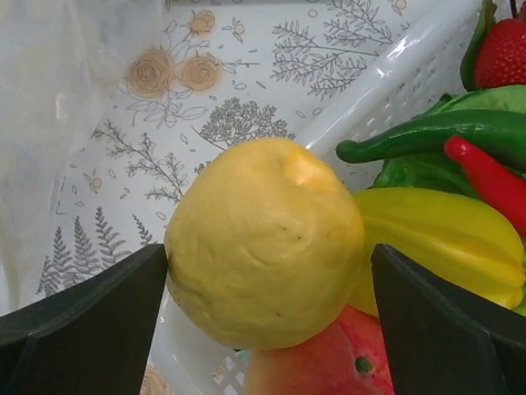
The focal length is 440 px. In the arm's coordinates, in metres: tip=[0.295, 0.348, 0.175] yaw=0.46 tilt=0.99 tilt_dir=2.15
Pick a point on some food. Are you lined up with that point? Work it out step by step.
Food: pixel (265, 238)
Spot straight below the gripper: (267, 255)
Error right in the picture ≈ 0.003 m
Error up in the picture ≈ 0.005 m
Picture right, in the arm's axes = (cos(yaw), sin(yaw)) = (cos(0.46), sin(0.46)) = (0.896, 0.444)
Picture up, in the arm's axes = (-sin(yaw), cos(yaw)) = (-0.444, 0.896)
Move = error right * picture right + error up * picture up = 0.003 * (0.896, 0.444) + 0.005 * (-0.444, 0.896) = (0.000, 0.006) m
Target = tip + move = (0.295, 0.348) + (0.000, 0.006) = (0.295, 0.354) m
Distance to move = sqrt(0.000^2 + 0.006^2) = 0.006 m
Lined up (within 0.02 m)? 0.006 < 0.02, so yes
